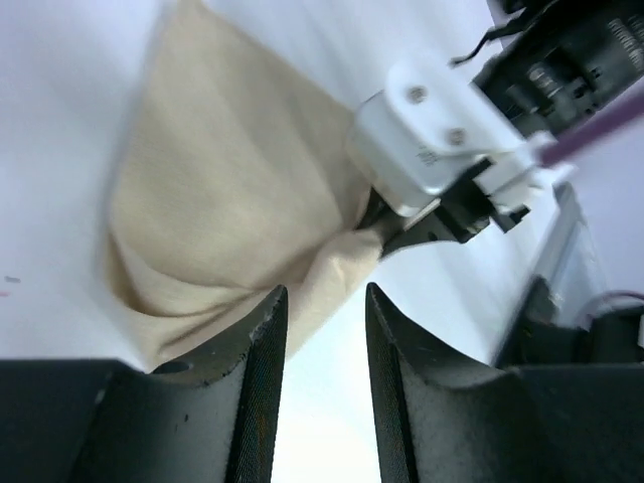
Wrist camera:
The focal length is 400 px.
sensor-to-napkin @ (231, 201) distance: 25 cm
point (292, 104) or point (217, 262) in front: Point (217, 262)
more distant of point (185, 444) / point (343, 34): Point (343, 34)
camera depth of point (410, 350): 9 cm
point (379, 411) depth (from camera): 10 cm
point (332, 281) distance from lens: 26 cm
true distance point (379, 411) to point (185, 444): 6 cm
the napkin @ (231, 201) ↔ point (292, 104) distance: 9 cm
